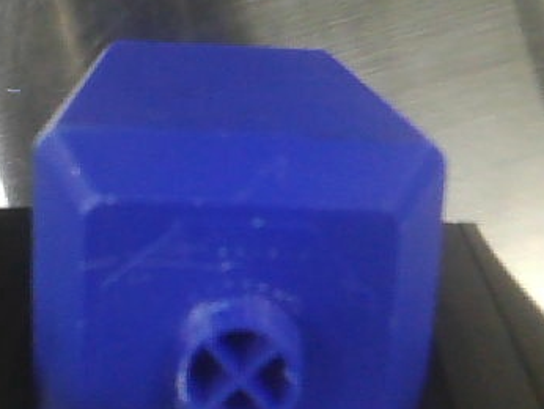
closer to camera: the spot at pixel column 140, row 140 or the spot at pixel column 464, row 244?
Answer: The spot at pixel column 140, row 140
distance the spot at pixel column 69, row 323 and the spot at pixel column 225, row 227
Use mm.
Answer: Around 19 millimeters
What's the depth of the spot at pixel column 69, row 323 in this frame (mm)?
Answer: Around 81 millimeters
